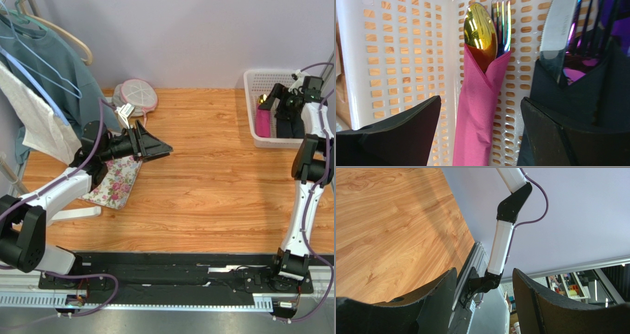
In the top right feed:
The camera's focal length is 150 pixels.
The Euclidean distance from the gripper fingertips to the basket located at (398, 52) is 99 mm.
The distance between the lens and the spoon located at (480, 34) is 147 mm.
